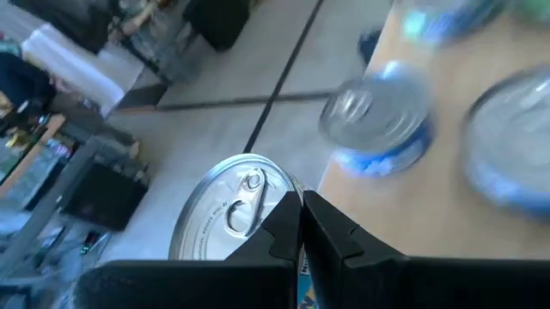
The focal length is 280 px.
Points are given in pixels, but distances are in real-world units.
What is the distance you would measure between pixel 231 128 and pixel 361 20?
4.299 ft

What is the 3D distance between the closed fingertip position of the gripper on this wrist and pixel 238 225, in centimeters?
3.4

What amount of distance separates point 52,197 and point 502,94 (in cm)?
296.0

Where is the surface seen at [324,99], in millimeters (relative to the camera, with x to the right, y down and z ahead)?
(317, -378, 1851)

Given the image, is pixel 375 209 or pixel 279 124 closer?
pixel 375 209

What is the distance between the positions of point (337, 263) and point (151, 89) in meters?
4.45

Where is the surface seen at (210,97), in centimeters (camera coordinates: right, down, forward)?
(-68.3, -60.9, 284.7)

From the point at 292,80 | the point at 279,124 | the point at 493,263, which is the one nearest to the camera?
the point at 493,263

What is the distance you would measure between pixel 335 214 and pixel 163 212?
2384 millimetres

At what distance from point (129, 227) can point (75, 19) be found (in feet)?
8.51

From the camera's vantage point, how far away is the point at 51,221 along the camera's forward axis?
7.648ft

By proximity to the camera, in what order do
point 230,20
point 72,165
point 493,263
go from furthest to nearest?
point 230,20 → point 72,165 → point 493,263

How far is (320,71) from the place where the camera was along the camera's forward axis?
204.4 centimetres

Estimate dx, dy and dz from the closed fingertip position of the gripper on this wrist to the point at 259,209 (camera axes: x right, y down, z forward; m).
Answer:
(-0.018, 0.004, 0.015)

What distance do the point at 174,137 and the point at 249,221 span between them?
9.531ft

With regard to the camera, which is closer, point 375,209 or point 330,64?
point 375,209

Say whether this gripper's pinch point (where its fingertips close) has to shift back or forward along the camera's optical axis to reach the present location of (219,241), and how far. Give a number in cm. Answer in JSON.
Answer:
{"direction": "forward", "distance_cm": 1.8}

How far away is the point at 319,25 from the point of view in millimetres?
2394

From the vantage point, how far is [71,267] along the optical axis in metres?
2.54

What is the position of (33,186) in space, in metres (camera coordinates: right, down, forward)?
(-3.076, 0.378, 3.470)

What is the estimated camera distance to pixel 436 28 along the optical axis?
0.804 ft

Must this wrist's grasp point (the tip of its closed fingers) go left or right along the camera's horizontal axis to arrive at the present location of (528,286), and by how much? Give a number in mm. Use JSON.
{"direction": "right", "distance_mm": 23}

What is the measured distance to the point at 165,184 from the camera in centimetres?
244.7

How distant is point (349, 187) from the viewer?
0.762 feet

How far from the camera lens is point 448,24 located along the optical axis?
237 millimetres

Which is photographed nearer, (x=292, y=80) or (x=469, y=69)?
(x=469, y=69)

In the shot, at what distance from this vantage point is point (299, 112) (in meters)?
1.93
